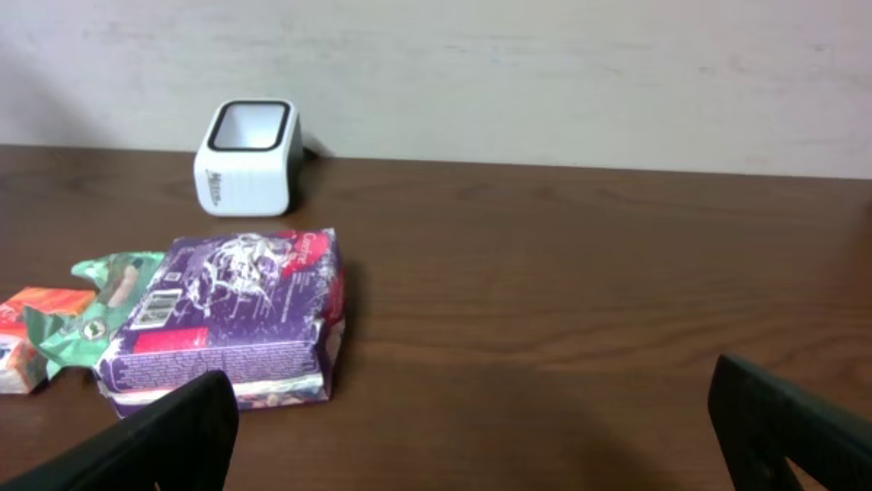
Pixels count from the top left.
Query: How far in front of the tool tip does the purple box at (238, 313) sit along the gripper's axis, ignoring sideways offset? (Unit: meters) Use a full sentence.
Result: Moving straight along its axis, the tool tip reaches the level of the purple box at (238, 313) after 0.153 m.
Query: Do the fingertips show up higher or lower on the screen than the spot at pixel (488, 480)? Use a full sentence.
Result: In the 2D image, the fingertips appear higher than the spot at pixel (488, 480).
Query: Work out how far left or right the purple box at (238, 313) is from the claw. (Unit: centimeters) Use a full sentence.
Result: The left/right displacement of the purple box at (238, 313) relative to the tool tip is 12.9 cm left.
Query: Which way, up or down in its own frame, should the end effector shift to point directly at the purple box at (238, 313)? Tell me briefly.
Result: It's down.
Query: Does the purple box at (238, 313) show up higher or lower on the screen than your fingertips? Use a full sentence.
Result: The purple box at (238, 313) is higher in the photo.
